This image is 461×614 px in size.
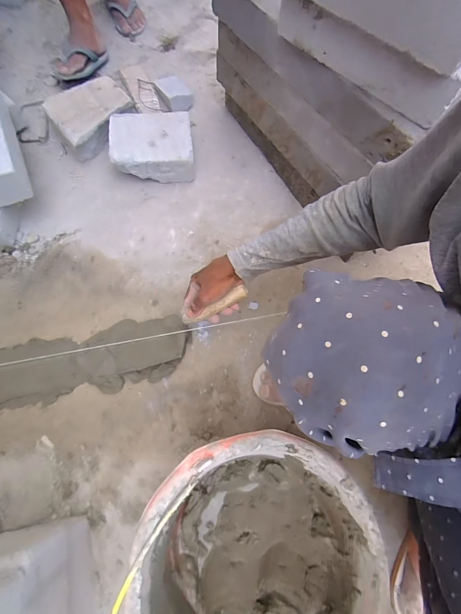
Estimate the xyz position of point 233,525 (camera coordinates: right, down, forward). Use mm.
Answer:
(6, 326, 449)

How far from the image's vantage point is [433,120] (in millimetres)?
423

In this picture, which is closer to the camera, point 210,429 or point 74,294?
point 210,429

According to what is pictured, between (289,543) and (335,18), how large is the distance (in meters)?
0.781

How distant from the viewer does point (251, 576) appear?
0.426 m

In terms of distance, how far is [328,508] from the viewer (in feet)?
1.423

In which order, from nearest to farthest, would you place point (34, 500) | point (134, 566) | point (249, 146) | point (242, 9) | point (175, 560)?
point (134, 566), point (175, 560), point (34, 500), point (242, 9), point (249, 146)

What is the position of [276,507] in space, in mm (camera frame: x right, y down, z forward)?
(70, 305, 456)

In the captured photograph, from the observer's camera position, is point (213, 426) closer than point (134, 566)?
No

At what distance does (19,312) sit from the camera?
25.29 inches

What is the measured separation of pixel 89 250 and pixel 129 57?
727mm

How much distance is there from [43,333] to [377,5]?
77.1 centimetres

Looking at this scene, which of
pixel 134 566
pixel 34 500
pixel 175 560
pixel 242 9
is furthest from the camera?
pixel 242 9

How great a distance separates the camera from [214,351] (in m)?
0.615

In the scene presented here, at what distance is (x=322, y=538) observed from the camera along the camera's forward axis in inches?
16.25

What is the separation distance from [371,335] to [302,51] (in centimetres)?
57.2

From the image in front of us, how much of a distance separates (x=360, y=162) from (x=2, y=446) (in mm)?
832

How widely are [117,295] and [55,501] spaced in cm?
38.6

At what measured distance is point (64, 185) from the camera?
75.9 centimetres

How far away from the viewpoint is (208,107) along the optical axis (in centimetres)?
85.3

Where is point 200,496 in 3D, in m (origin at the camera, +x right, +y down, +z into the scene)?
(-0.043, 0.279, 0.442)

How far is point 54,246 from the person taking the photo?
693 mm
